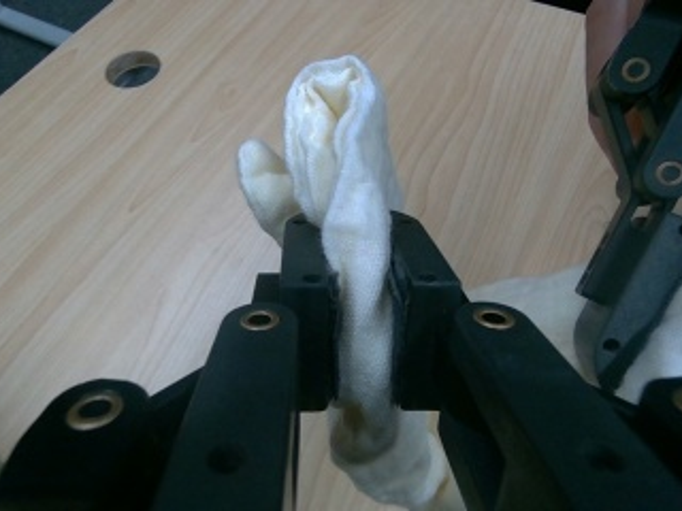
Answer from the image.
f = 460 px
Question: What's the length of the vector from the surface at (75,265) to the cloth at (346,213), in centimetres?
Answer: The direct distance between the surface at (75,265) and the cloth at (346,213) works out to 28.1 cm.

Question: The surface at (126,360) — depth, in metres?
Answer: The surface at (126,360) appears at a camera distance of 0.276 m.

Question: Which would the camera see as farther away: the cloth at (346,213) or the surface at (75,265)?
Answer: Between the cloth at (346,213) and the surface at (75,265), the greater distance from the camera belongs to the surface at (75,265).

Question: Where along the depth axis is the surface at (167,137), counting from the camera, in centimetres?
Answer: Seen from the camera, the surface at (167,137) lies at a depth of 36.4 cm.

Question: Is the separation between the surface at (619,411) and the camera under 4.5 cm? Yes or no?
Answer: no

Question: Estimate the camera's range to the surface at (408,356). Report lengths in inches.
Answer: The distance between the lens and the surface at (408,356) is 3.3 in.

